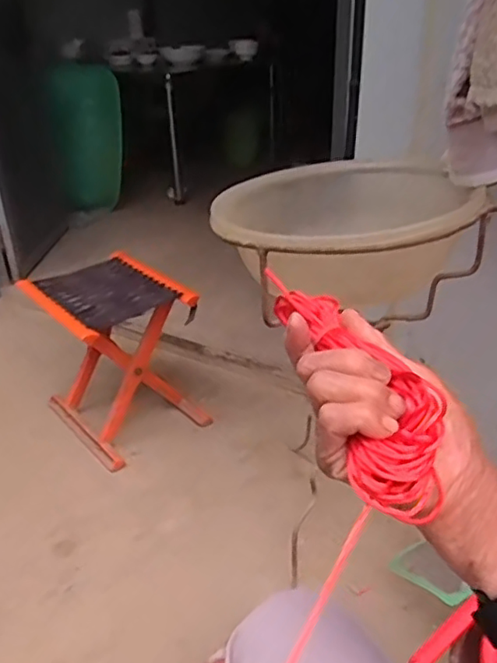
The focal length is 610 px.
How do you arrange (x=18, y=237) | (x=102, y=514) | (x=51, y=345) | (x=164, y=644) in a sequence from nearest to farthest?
1. (x=164, y=644)
2. (x=102, y=514)
3. (x=51, y=345)
4. (x=18, y=237)

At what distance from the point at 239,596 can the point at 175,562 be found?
124 millimetres

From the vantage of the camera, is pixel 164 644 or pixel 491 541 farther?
pixel 164 644

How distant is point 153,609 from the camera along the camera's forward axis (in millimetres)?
940

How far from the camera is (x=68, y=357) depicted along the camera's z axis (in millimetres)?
1571

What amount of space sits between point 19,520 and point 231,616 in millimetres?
492

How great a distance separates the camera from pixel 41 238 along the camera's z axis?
2.288m

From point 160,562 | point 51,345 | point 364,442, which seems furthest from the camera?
point 51,345

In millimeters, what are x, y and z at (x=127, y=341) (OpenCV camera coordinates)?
(-331, 30, 1691)

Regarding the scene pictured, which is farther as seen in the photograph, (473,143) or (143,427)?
(143,427)

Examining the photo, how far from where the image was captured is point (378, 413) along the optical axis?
31.8 cm

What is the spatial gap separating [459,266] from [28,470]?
0.962 meters

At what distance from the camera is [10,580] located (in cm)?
106.3

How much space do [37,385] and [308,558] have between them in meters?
0.855

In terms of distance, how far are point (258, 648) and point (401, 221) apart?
69.4 centimetres

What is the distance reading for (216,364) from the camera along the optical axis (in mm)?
1568

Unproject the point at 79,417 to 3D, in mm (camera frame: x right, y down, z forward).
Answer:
(-386, 197, 1398)

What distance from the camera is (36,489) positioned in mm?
1245

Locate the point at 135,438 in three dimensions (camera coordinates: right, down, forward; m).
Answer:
(-0.249, 0.236, 1.343)

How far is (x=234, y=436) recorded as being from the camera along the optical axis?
4.302 ft

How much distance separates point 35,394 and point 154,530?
21.38 inches

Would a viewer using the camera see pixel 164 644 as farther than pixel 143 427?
No

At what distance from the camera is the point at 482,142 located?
29.50 inches
